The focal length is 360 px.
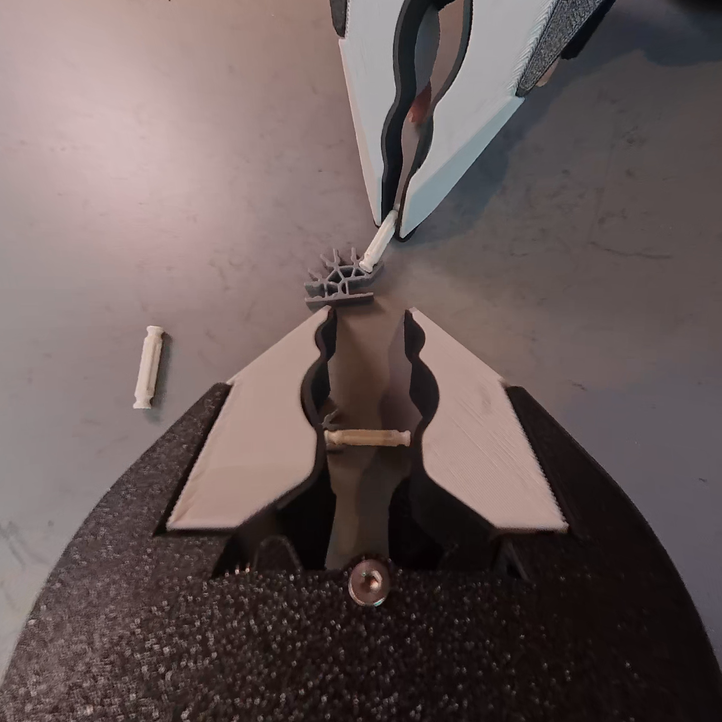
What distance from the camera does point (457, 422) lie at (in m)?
0.084

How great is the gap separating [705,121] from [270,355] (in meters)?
0.235

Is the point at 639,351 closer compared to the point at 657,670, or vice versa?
the point at 657,670

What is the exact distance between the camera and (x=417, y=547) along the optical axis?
0.137 meters

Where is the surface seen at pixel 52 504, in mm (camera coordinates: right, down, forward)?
(-115, 54, 144)

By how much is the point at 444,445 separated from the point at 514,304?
9.9 centimetres

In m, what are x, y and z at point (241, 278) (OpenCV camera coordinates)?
(-0.052, -0.037, 0.161)

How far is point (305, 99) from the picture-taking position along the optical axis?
0.584ft

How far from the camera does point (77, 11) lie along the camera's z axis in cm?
19.2

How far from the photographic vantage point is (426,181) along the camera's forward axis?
12.9cm

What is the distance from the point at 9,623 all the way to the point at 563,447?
0.192m

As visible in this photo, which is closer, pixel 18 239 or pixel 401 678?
pixel 401 678

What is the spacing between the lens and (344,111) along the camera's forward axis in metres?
0.176

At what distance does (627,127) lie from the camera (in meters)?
0.169

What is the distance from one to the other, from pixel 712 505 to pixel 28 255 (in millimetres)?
299

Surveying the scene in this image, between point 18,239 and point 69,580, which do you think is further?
point 18,239

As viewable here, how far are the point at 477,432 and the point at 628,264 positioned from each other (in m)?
0.133

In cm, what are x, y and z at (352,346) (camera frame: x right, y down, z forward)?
(-0.3, -0.6, 15.3)

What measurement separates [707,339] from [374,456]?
149 millimetres

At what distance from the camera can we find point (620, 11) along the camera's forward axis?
183 millimetres

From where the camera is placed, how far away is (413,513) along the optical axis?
0.082 m
